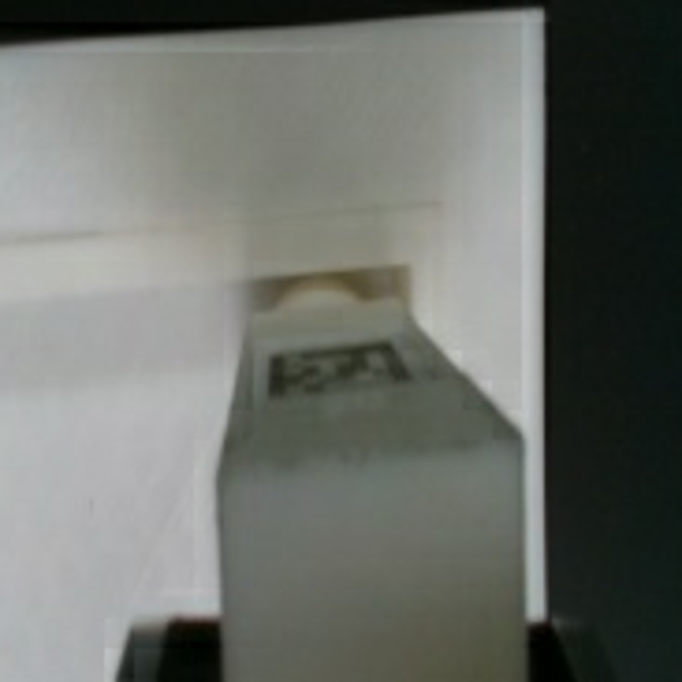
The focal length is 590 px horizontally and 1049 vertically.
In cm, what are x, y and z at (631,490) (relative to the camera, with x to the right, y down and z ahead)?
(7.4, 2.1, 15.4)

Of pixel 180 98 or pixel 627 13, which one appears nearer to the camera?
pixel 180 98

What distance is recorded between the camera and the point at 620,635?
6.23 inches

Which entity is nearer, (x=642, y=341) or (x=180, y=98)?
(x=180, y=98)

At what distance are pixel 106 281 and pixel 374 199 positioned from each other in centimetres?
6.5

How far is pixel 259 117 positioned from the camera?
0.113 meters

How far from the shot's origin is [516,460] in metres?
0.067

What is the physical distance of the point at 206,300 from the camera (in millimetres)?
142

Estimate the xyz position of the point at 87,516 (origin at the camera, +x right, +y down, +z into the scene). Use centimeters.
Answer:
(-6.4, 2.5, 14.6)

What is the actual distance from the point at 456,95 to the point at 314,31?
0.092ft

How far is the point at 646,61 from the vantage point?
14.4 centimetres

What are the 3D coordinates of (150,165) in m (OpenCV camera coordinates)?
(-0.037, -0.019, 0.113)

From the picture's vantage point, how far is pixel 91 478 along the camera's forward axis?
145mm

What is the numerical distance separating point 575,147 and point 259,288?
0.258 feet

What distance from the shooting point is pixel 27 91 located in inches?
4.33

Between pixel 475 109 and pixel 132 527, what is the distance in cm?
9.9

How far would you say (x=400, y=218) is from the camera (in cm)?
11.6

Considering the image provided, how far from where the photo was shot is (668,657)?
0.160m

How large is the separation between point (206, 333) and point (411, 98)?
0.197ft

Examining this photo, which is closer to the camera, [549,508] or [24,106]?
[24,106]

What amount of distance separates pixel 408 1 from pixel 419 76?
0.097 ft
